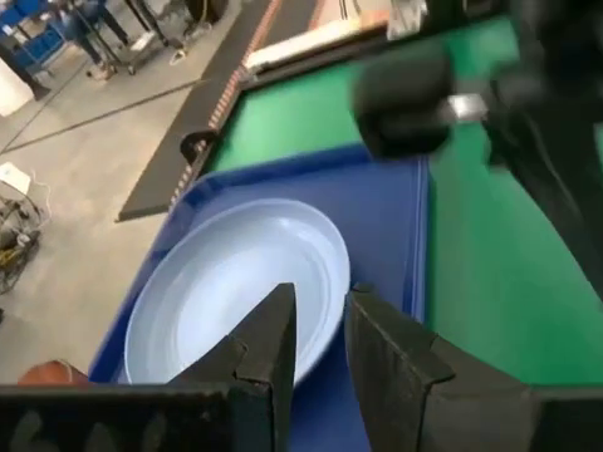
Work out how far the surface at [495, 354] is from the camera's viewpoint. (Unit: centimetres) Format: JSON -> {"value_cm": 29.9}
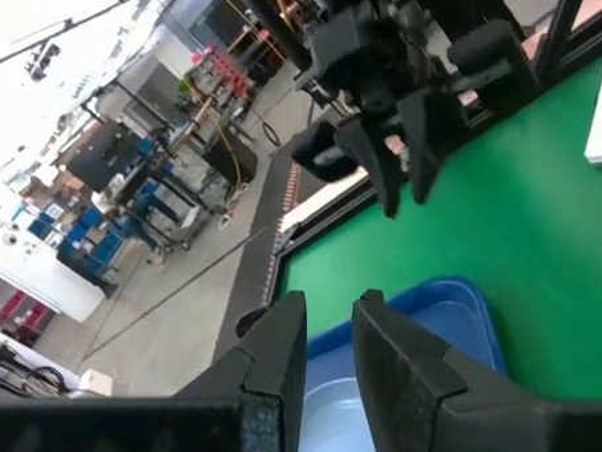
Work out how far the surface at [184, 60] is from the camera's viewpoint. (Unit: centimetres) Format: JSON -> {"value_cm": 534.7}
